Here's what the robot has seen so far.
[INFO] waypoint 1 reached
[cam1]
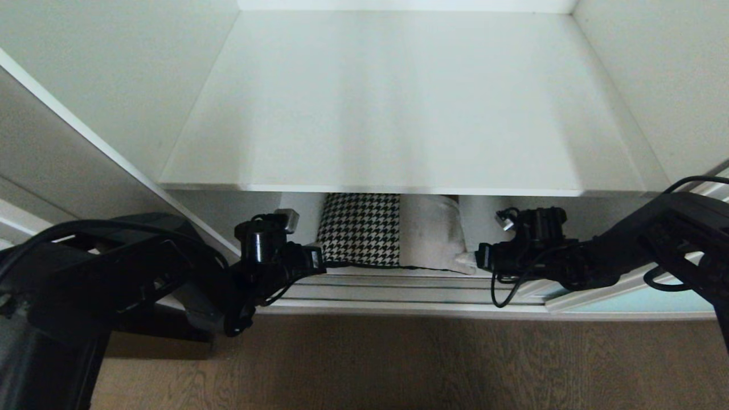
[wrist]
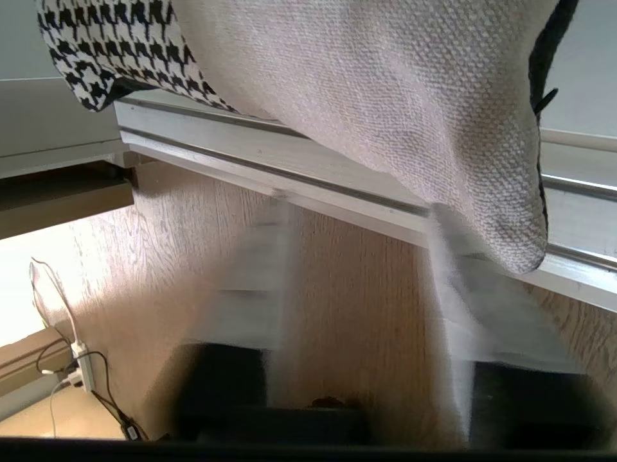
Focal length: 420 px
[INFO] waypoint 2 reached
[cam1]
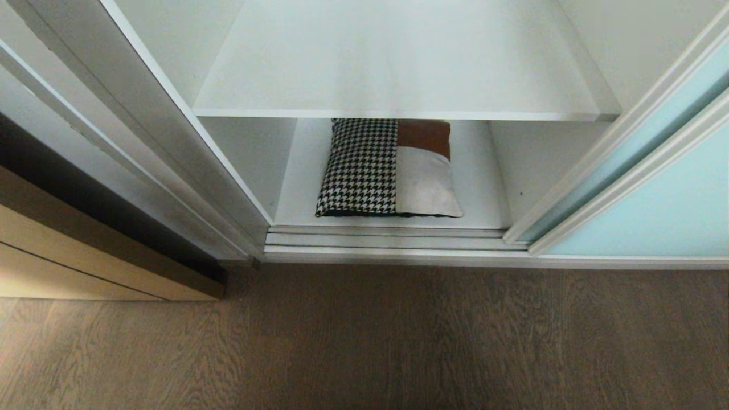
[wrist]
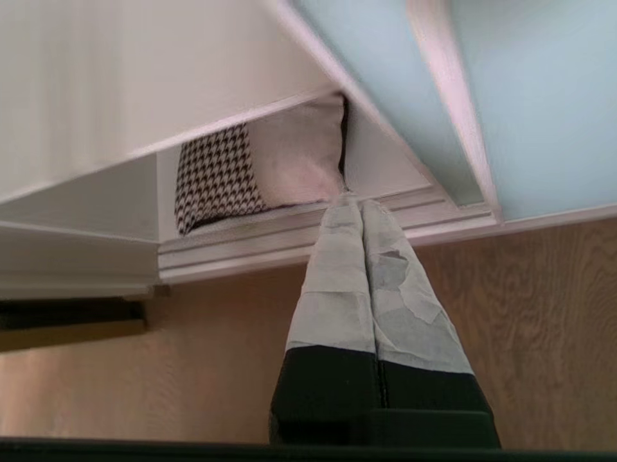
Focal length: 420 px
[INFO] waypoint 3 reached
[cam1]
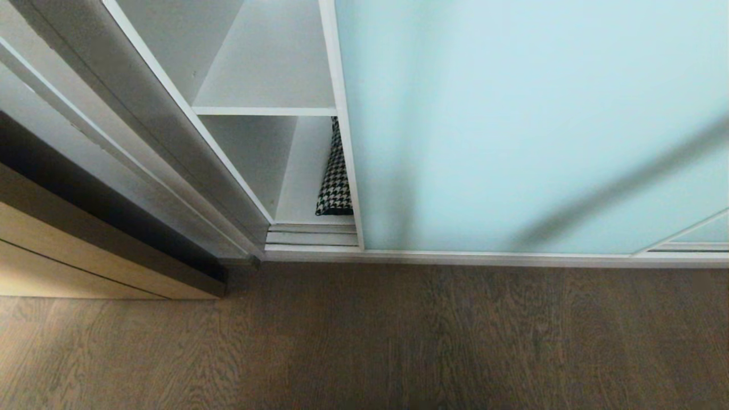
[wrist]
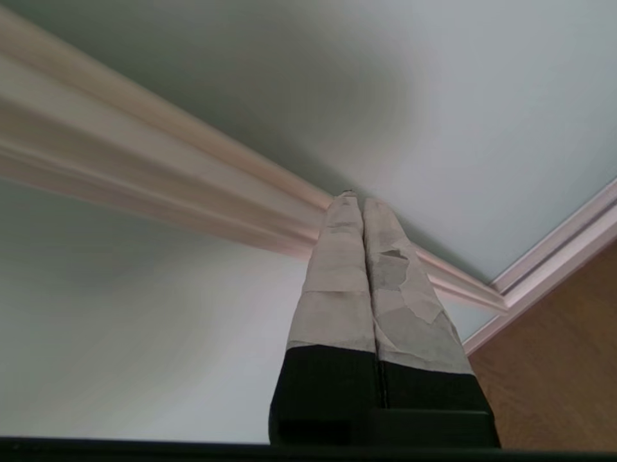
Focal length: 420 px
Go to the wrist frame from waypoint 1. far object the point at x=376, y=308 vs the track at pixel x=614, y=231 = point at x=376, y=308
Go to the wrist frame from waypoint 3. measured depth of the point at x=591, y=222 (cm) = 60.2
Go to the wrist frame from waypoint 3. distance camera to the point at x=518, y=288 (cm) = 63.1
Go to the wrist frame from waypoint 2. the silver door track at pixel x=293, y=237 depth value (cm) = 91.9
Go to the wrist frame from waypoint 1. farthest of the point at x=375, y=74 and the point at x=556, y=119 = point at x=556, y=119
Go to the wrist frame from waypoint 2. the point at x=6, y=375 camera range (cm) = 138.9
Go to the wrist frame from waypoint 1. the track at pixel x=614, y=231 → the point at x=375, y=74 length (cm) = 18.0
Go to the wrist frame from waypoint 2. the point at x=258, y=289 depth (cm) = 102.2
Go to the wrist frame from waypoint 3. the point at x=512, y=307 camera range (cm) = 64.1
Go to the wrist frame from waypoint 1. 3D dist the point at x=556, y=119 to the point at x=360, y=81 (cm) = 14.4
